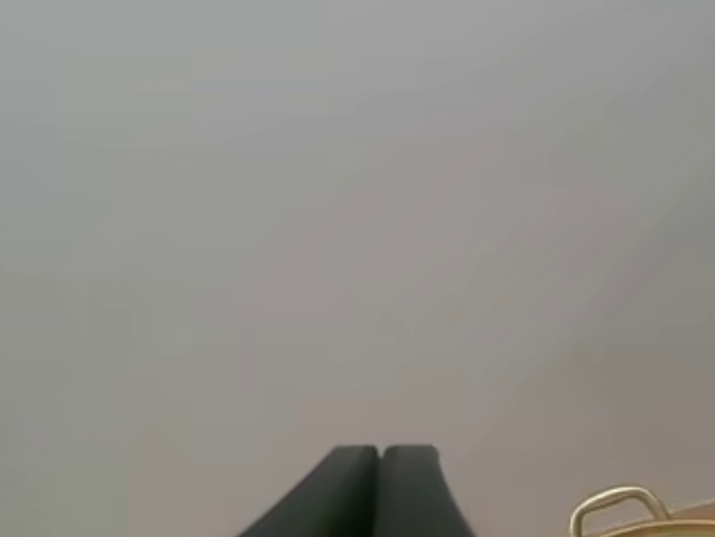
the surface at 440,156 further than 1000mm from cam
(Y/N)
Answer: N
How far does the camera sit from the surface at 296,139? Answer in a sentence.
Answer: The picture puts the surface at 296,139 at a depth of 486mm.
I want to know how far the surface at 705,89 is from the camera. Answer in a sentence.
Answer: In camera coordinates, the surface at 705,89 has a depth of 462mm.
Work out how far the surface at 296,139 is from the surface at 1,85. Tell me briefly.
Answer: Straight-line distance, the surface at 296,139 to the surface at 1,85: 160mm.
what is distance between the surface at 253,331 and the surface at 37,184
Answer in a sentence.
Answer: Measured point to point, the surface at 253,331 and the surface at 37,184 are 145mm apart.
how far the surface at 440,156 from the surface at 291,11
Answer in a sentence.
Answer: The estimated distance from the surface at 291,11 to the surface at 440,156 is 112mm.
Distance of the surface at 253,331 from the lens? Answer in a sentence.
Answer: Judging by eye, the surface at 253,331 is 521mm from the camera.
